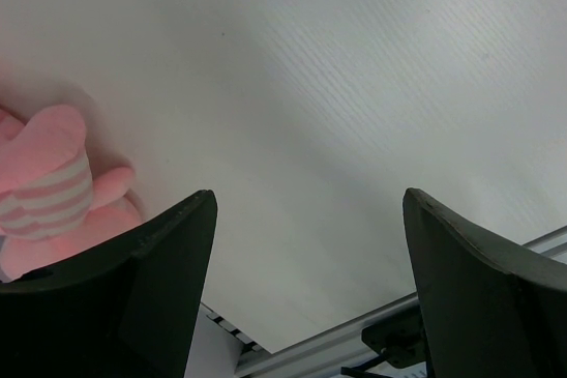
sideways move needed to align with the plush? (Unit: millimeters) Format: JSON Positive means right.
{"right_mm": -200}
what's the forward distance to the plush from the fingertips along the tool axis
(Unit: millimeters) Format: JSON
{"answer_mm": 79}
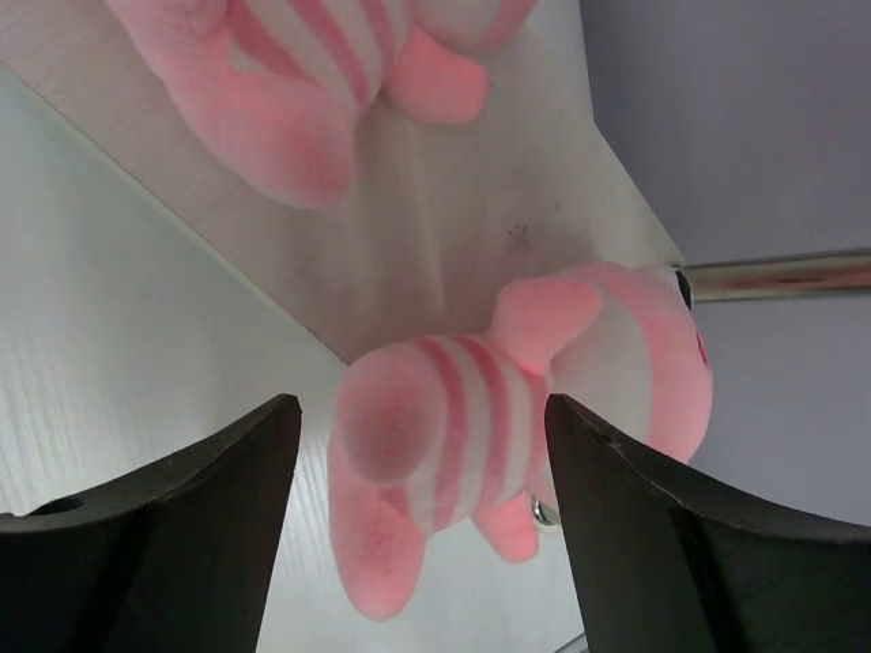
sideways move needed to align with the plush at (437,438)? (Unit: millimeters) Format: JSON Use signs: + is right.
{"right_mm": 4}
what's the forward distance to the plush at (437,438) from the fingertips along the tool axis
(Unit: millimeters) Format: JSON
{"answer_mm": 6}
